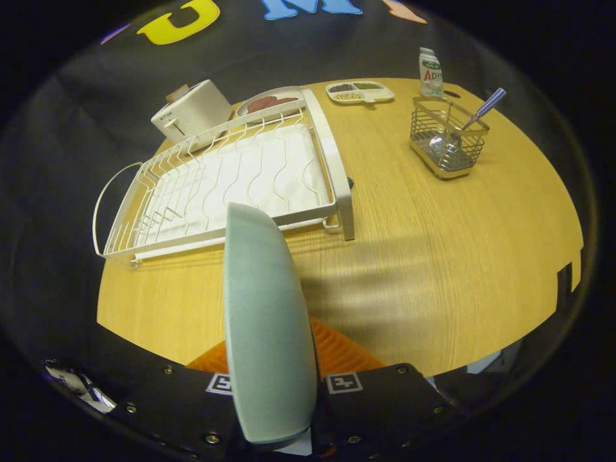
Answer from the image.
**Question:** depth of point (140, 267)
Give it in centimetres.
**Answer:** 30.9 cm

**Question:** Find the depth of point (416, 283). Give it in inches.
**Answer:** 7.9 in

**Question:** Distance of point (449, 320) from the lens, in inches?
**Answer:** 6.6 in

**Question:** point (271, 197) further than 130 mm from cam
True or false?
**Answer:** true

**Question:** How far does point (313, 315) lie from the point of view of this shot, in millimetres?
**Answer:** 214 mm

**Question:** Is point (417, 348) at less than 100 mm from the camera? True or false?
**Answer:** false

